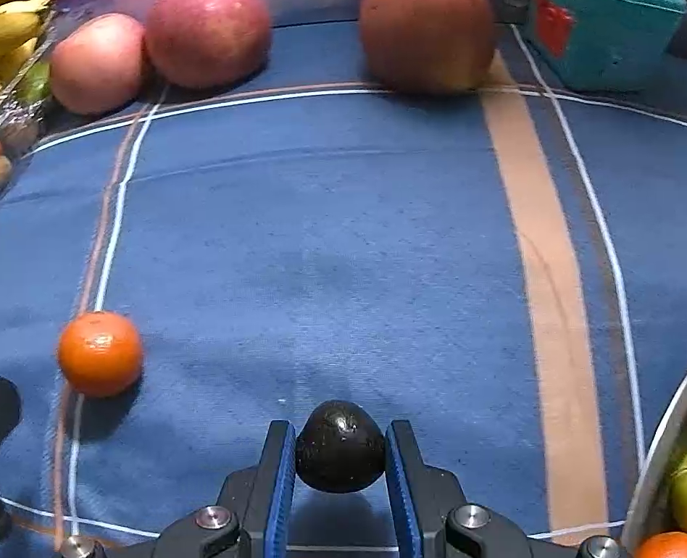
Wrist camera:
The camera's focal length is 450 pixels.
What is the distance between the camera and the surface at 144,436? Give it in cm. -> about 15.9 centimetres
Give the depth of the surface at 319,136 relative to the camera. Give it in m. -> about 0.219 metres
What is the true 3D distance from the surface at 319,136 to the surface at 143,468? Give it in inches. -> about 6.9 inches
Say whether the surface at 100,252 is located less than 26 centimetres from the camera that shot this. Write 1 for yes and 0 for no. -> 1
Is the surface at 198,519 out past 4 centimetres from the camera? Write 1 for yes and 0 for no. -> 1
